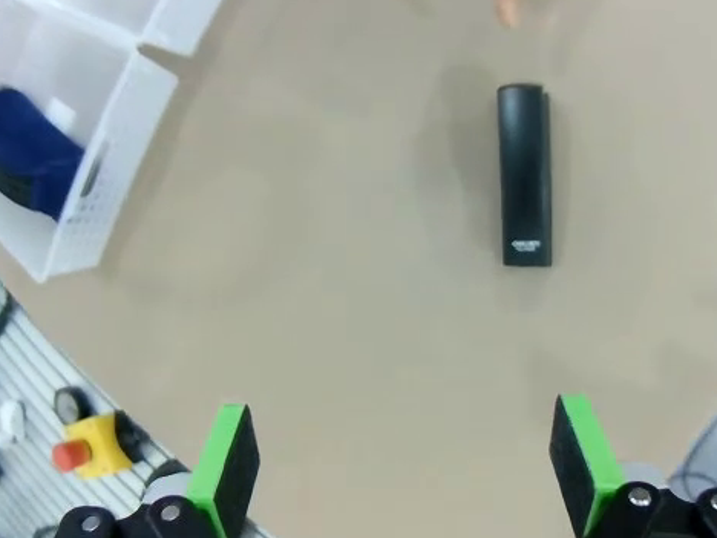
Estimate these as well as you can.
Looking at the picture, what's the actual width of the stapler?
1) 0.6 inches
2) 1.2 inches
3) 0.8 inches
2)
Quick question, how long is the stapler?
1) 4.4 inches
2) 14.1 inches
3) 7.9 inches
1)
